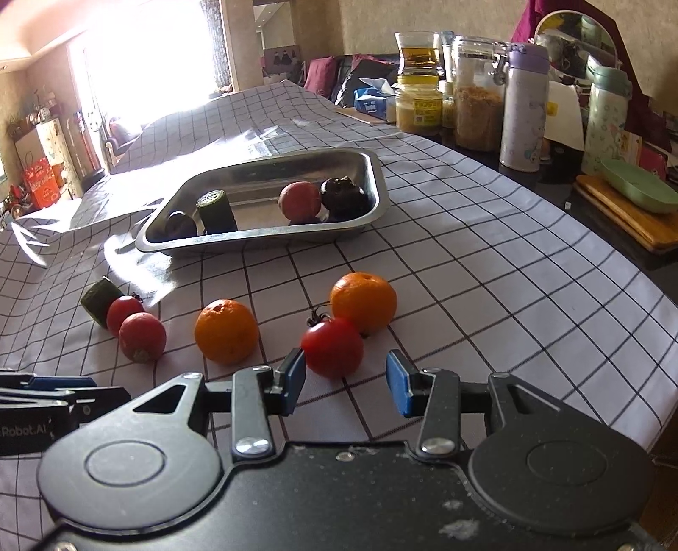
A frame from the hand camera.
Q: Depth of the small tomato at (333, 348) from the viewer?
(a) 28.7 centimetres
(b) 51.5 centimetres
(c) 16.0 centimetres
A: (c)
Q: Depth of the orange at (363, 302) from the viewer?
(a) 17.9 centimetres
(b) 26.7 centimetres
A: (a)
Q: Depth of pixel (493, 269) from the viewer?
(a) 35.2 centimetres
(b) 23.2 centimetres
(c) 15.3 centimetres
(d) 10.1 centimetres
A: (b)
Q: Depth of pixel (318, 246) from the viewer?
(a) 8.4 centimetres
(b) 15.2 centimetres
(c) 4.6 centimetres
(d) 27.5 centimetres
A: (d)
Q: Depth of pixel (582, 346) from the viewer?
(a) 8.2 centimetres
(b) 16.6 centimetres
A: (b)
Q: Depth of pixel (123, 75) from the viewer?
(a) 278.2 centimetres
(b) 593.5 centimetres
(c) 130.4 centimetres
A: (a)
